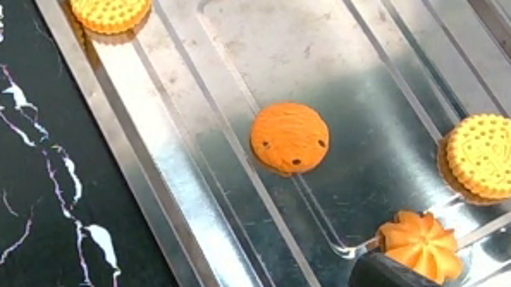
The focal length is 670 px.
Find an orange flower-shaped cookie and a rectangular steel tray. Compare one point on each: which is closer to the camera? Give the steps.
Orange flower-shaped cookie: at (415, 239), depth ≈ 35.2 cm
Rectangular steel tray: at (372, 19), depth ≈ 40.8 cm
Compare the depths: 35.2 < 40.8
Closer to the camera: orange flower-shaped cookie
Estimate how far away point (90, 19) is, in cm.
39.1
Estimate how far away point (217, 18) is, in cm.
40.6
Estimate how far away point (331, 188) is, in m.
0.37
